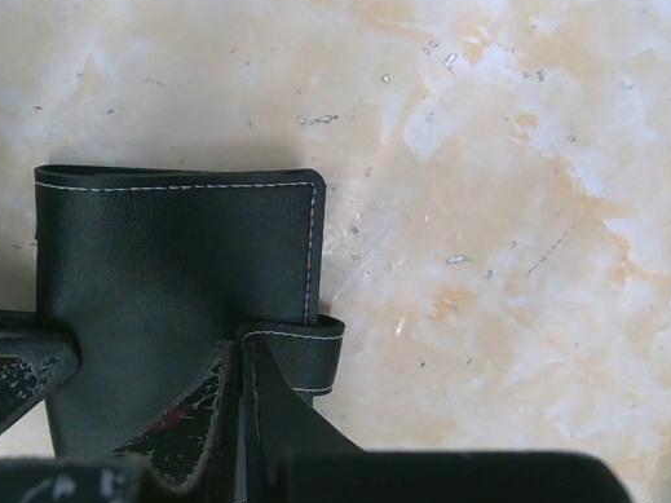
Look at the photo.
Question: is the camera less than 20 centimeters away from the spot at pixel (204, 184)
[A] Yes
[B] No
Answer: [A] Yes

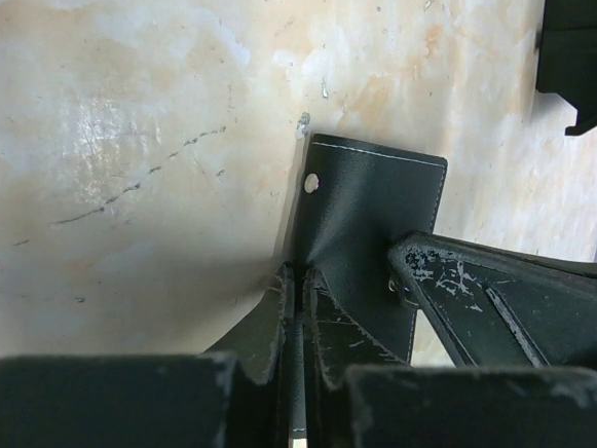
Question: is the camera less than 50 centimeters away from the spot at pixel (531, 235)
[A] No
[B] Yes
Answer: [B] Yes

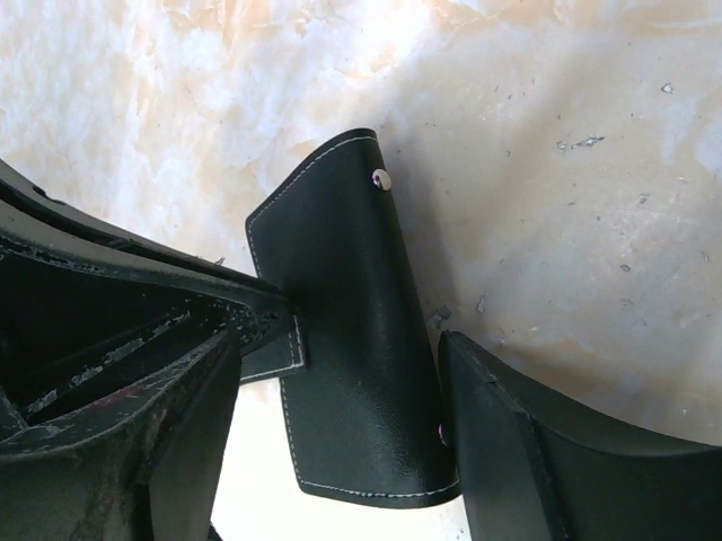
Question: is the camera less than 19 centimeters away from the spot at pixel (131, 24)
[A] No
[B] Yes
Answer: [A] No

